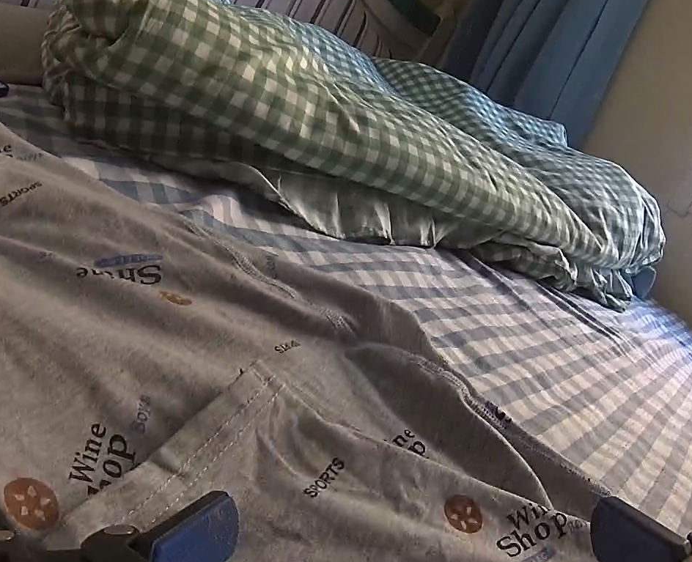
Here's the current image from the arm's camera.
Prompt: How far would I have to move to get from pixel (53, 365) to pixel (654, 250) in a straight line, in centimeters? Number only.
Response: 89.7

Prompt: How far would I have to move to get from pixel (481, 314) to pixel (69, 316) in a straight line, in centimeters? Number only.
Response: 34.1

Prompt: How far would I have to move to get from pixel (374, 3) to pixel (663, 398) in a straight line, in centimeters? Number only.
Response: 120.8

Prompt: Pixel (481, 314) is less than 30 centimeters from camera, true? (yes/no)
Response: No

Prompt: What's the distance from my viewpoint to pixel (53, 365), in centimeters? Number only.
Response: 16.8

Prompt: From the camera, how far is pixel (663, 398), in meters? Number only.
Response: 0.495

